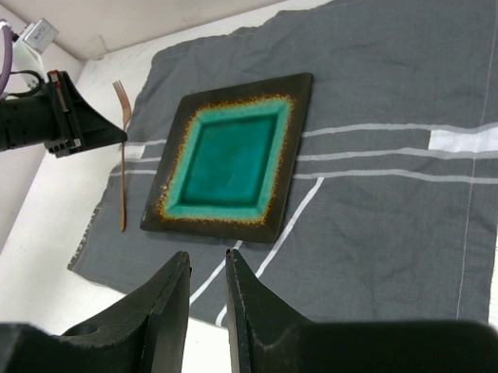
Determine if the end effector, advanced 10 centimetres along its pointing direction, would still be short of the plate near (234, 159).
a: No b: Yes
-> b
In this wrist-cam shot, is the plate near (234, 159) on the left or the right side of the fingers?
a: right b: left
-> a
